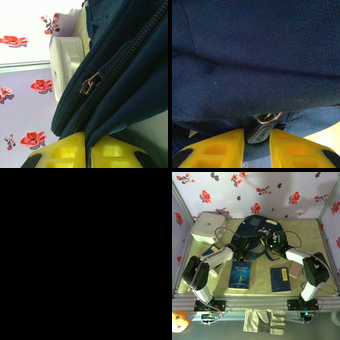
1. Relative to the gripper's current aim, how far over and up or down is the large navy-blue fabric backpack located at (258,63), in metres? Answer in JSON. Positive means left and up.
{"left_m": -0.001, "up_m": 0.050}
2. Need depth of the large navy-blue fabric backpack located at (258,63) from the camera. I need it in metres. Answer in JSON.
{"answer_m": 0.064}
